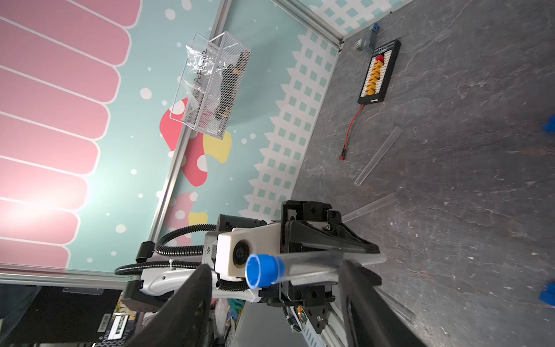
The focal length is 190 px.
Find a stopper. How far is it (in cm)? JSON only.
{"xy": [260, 272], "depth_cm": 10.8}
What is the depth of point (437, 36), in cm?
40.3
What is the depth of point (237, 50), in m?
0.541
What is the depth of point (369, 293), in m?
0.069
